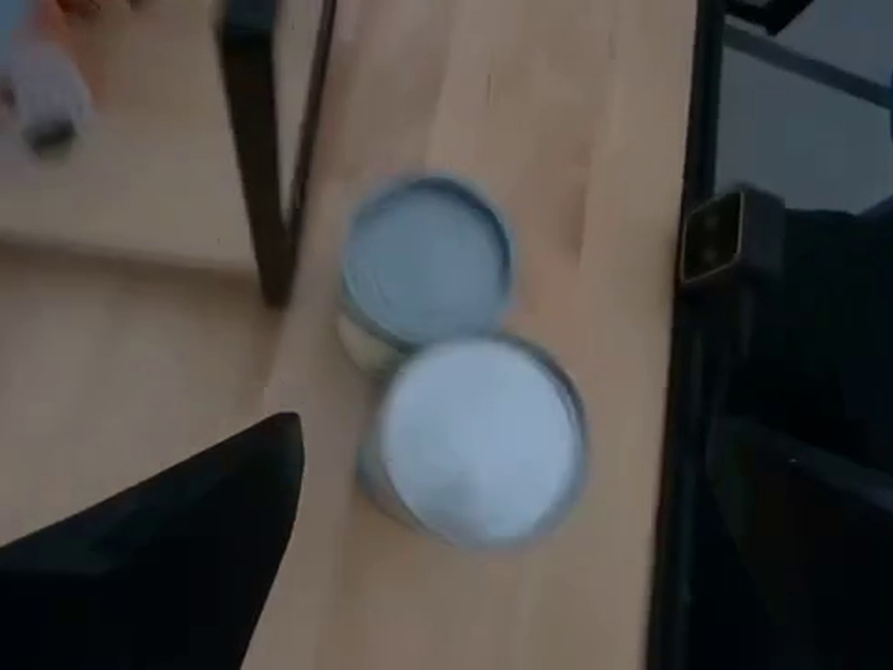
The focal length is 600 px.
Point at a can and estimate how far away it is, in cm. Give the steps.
Pixel: (471, 453)
Endpoints: (388, 397), (582, 486)
Span in the image = √((582 − 388)² + (486 − 397)²) = 213 px
Actual span ≈ 7.1 cm
Distance = focal length × actual span / span in the image = 600 × 7.1 / 213 = 20.0 cm
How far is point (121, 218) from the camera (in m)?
0.230
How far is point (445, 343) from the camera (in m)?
0.200
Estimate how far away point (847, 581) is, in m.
0.074
